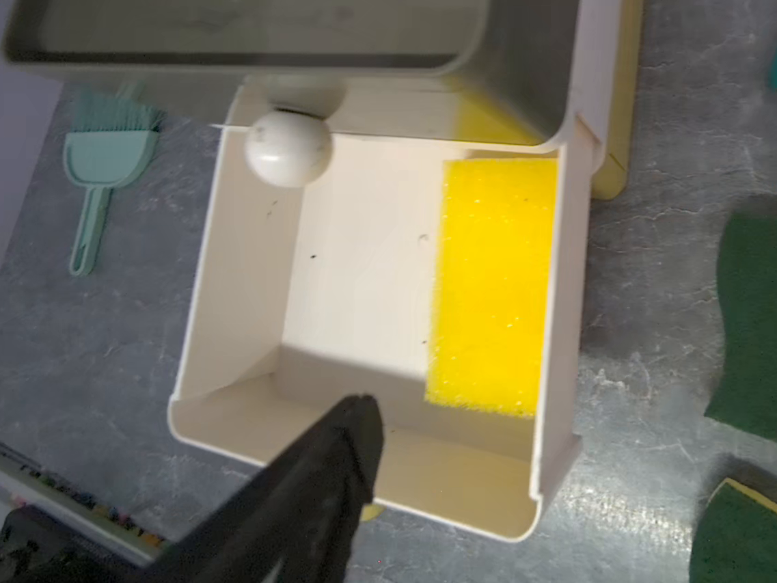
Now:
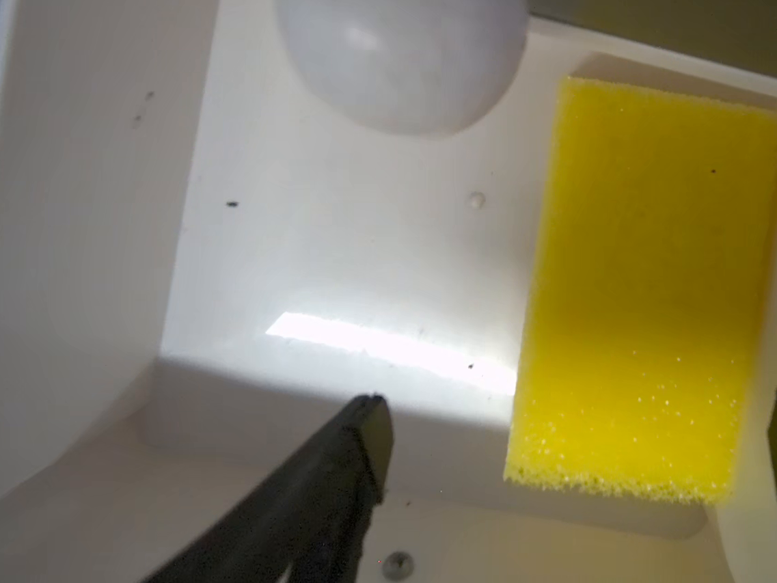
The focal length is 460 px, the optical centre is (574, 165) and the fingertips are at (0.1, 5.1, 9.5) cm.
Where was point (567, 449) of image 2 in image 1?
[459, 381]
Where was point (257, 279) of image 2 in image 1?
[324, 296]
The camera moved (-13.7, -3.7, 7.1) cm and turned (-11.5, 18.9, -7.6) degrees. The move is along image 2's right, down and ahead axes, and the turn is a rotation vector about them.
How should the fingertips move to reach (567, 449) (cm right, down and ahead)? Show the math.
Same point in image 1: (459, 381)
Lens distortion: small
Corrected for the turn = (459, 381) rotated by (11.5, -18.9, 7.6) degrees = (267, 272)
Shift in x = 267 - 567 = -300 px
Pixels from centre = 267 - 574 = -307 px
Depth = (focal length · move right - pixels from centre · move ahead) / shift = (460 · (-13.7) - (-307) · 7.1) / (-300) = (-6302 - (-2179.7)) / (-300) = -4122.3 / (-300) = 13.7 cm
Right of the camera ≈ -0.2 cm
Down from the camera ≈ 7.9 cm
Offset = (right, down, depth) - fingertips = (-0.2, 7.9, 13.7) - (0.1, 5.1, 9.5) = (-0.3, 2.8, 4.2) cm
Between the fingers? no
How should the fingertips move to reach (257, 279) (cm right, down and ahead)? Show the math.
Same point in image 1: (324, 296)
Lens distortion: small
Corrected for the turn = (324, 296) rotated by (11.5, -18.9, 7.6) degrees = (74, 169)
Shift in x = 74 - 257 = -183 px
Pixels from centre = 74 - 574 = -500 px
Depth = (focal length · move right - pixels from centre · move ahead) / shift = (460 · (-13.7) - (-500) · 7.1) / (-183) = (-6302 - (-3550)) / (-183) = -2752 / (-183) = 15.0 cm
Right of the camera ≈ -10.3 cm
Down from the camera ≈ 3.5 cm
Offset = (right, down, depth) - fingertips = (-10.3, 3.5, 15.0) - (0.1, 5.1, 9.5) = (-10.4, -1.6, 5.5) cm
Between the fingers? no
